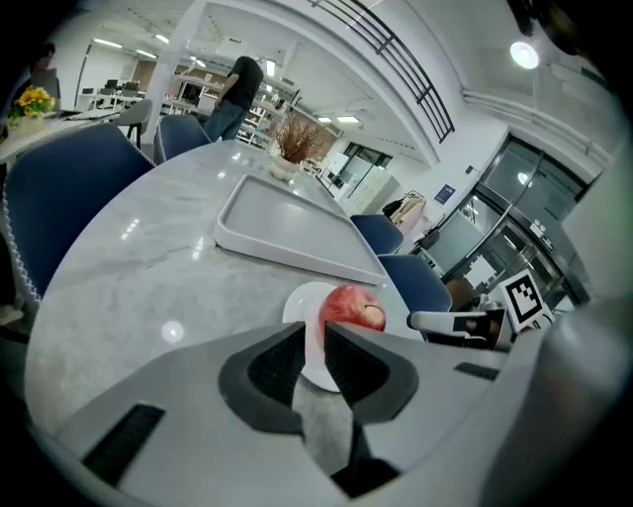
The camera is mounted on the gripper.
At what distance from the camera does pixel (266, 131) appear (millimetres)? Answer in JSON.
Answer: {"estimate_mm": 1972}
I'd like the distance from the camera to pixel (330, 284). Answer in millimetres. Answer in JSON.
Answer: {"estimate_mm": 248}
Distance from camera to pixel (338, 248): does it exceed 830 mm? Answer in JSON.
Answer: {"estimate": false}
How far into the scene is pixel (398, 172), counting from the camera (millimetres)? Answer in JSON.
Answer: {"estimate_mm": 3508}
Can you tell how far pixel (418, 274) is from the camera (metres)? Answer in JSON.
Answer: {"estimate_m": 0.573}
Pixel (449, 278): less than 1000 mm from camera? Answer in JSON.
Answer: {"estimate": false}
